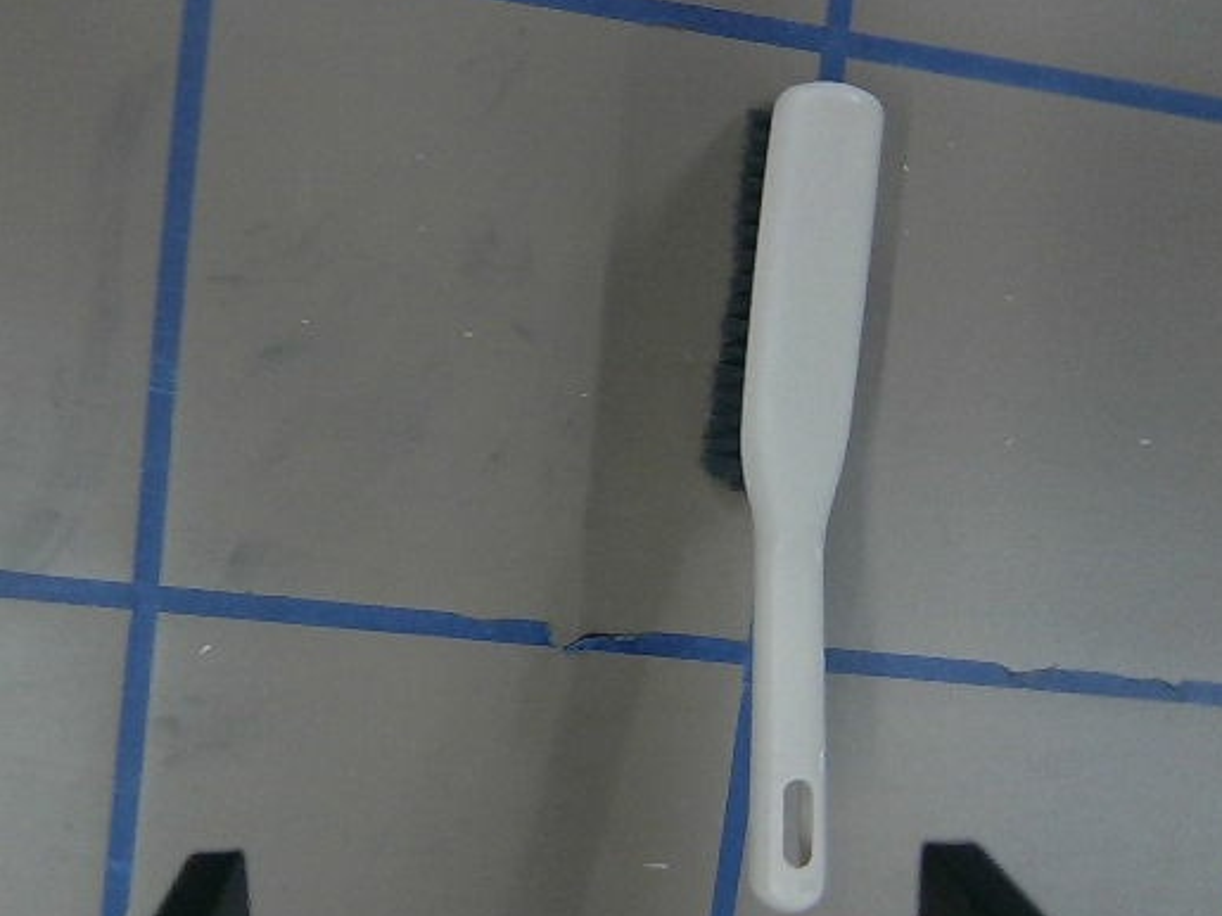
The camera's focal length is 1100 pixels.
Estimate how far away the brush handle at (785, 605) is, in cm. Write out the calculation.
Actual span ≈ 26.9 cm
Edge pixels: (763, 899), (825, 85)
Span in the image = √((825 − 763)² + (899 − 85)²) = 816 px
Distance = focal length × actual span / span in the image = 1100 × 26.9 / 816 = 36.3 cm
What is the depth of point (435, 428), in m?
0.414
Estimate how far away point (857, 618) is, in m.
0.441
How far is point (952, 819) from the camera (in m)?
0.454
